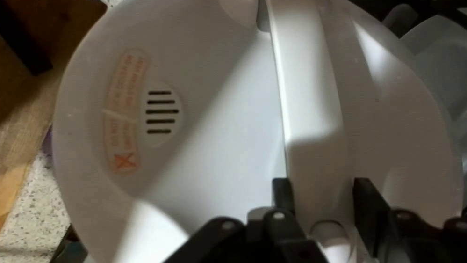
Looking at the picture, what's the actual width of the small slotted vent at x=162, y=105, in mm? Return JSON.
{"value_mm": 24}

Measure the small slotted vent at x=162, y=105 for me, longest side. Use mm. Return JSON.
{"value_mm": 37}

